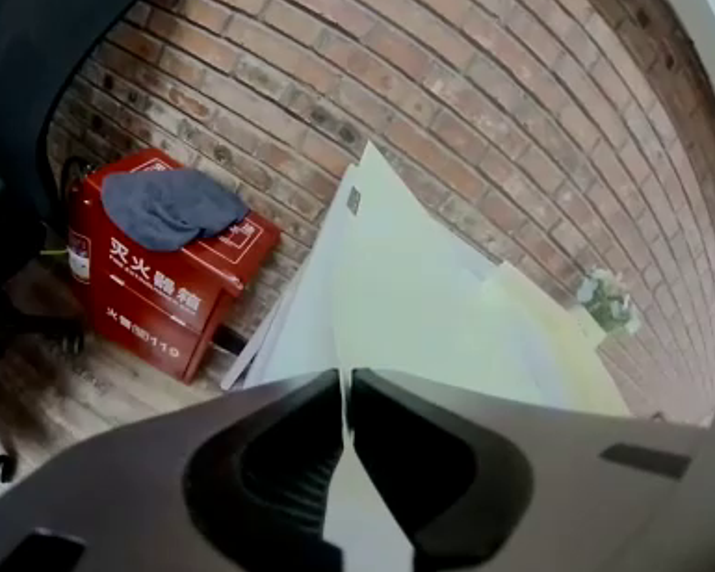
point (117, 229) camera range - 39.7 cm.
viewer distance to point (207, 145) - 49.2 cm.
pixel of the brick wall - (481, 80)
can (x, y) - Not in view.
sensor-to-red box at (162, 275) distance - 45.1 cm.
